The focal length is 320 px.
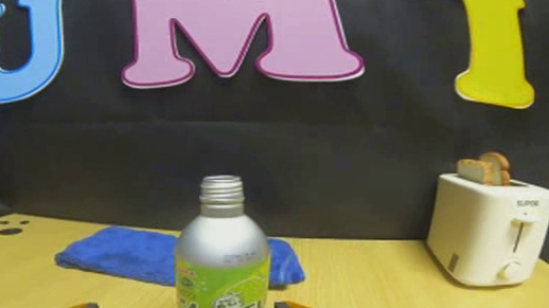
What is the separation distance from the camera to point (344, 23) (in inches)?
17.97

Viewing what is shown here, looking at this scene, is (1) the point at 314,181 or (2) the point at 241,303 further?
(1) the point at 314,181

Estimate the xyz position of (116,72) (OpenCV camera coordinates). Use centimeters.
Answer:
(-24.5, -16.2, 46.5)

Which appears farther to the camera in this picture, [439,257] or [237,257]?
[439,257]

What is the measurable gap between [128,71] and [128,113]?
3.25 inches

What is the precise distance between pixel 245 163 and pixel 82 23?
0.395m

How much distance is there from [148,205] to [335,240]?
34.9 centimetres

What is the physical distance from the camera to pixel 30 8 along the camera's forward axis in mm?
401

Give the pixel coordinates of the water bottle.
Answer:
(222,274)

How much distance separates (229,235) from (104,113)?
1.360 ft

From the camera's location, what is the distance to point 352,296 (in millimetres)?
359

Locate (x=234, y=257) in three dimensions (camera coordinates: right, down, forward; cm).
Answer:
(-2.3, 7.1, 18.5)

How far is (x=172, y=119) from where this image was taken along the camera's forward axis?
0.493 m

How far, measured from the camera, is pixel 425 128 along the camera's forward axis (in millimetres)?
498

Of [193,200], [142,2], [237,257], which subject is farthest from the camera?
[193,200]

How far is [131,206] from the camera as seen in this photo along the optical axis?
1.772 feet

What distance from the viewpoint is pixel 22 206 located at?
0.559 m

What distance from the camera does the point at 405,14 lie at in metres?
0.448
